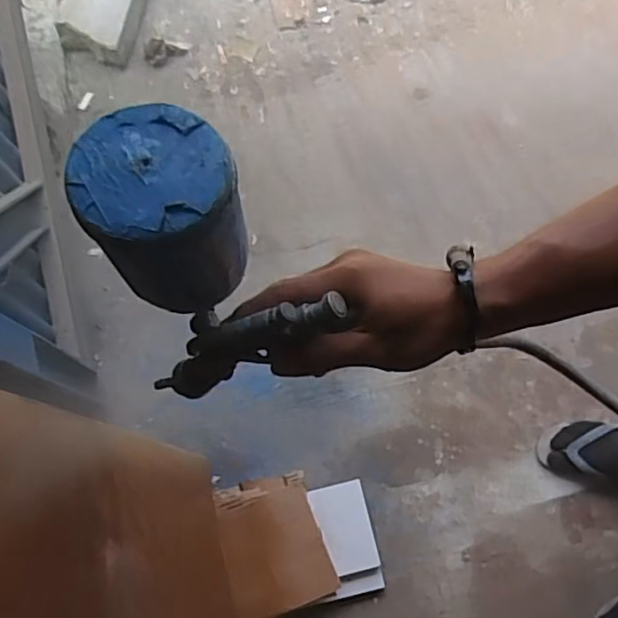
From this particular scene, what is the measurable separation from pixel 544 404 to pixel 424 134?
2.454ft

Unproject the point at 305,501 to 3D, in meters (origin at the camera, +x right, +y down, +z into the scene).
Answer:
(-0.005, 0.336, 1.019)

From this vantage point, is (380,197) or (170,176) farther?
(380,197)

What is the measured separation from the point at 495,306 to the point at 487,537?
2.671ft

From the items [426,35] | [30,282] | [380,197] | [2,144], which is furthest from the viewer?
[426,35]

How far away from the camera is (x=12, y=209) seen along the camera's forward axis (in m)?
1.138

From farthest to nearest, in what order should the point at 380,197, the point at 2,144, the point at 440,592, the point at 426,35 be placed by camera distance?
the point at 426,35
the point at 380,197
the point at 2,144
the point at 440,592

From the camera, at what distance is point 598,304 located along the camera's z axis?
0.368 metres

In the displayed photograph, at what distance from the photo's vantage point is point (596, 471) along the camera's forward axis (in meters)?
1.024

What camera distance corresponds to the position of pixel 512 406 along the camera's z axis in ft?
3.618

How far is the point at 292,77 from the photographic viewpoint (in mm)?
1807

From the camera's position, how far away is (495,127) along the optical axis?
151.8 centimetres

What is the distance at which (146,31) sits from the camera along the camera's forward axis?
1.955m

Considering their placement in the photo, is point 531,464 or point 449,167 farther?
point 449,167

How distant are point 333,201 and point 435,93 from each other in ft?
1.520

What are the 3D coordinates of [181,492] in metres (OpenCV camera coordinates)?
(-0.232, 0.340, 1.096)

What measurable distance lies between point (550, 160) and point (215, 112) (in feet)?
2.978

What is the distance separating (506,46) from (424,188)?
1.973 ft

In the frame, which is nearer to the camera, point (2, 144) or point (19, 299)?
point (19, 299)

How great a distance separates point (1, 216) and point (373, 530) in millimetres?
826

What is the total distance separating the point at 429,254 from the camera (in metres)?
1.253

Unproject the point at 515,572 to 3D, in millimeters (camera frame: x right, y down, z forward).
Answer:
(364, 463, 991)

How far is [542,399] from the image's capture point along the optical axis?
1.099 meters
